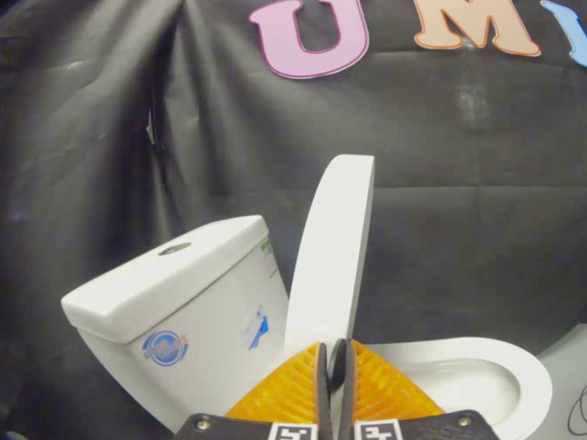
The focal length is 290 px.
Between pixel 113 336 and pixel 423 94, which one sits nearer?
pixel 113 336

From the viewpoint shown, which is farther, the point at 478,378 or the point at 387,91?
the point at 387,91

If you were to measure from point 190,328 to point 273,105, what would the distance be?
61.9cm

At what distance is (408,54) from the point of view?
0.53 m

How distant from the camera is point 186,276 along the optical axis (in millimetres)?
276

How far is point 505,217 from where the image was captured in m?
0.54

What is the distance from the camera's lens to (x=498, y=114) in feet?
1.62

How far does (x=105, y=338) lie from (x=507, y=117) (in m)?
0.82

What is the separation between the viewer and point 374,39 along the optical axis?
21.36 inches

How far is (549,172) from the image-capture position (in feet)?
1.55

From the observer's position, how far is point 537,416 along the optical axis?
7.78 inches

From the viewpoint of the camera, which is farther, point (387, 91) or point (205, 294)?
point (387, 91)

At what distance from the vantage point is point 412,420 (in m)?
0.06

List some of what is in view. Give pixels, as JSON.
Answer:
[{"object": "white lid", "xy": [331, 260]}]

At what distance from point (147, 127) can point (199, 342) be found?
0.61 meters

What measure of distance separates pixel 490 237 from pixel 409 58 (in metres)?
0.53

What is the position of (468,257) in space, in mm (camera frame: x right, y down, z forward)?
(421, 101, 599)

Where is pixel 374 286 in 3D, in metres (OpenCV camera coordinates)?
(0.208, 0.199, 0.707)
